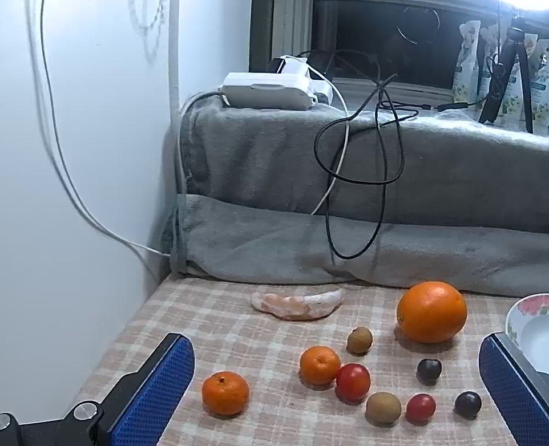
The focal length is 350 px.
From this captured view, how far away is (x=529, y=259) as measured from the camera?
1.242 feet

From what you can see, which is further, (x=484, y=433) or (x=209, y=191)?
(x=209, y=191)

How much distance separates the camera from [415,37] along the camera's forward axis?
0.991 metres

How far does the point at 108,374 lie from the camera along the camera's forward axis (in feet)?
1.019

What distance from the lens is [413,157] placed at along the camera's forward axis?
403 mm

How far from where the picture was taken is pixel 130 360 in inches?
12.85

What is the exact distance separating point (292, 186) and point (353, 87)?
77.4 centimetres

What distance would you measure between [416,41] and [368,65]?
0.186 m

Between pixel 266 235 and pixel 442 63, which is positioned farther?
pixel 442 63

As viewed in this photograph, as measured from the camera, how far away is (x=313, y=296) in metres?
0.377

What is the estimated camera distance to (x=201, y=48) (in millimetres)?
492

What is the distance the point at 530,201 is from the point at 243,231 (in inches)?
15.38

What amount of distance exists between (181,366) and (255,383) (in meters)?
0.224

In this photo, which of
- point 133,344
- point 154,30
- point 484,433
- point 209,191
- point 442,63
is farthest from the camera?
point 442,63

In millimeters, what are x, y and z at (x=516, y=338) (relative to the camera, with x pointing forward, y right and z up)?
(286, 247, -121)

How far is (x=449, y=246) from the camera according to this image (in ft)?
1.293

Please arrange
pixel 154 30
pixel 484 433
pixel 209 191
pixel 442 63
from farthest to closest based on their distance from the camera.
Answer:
1. pixel 442 63
2. pixel 209 191
3. pixel 154 30
4. pixel 484 433

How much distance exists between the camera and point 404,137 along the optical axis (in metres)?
0.397

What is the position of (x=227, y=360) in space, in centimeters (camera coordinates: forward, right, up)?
(32.9, -5.0, -13.5)

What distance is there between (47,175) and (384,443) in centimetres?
36.3

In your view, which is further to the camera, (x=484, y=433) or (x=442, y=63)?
(x=442, y=63)

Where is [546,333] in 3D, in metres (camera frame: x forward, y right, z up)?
(0.300, 0.308, -0.128)

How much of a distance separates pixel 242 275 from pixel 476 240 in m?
0.305
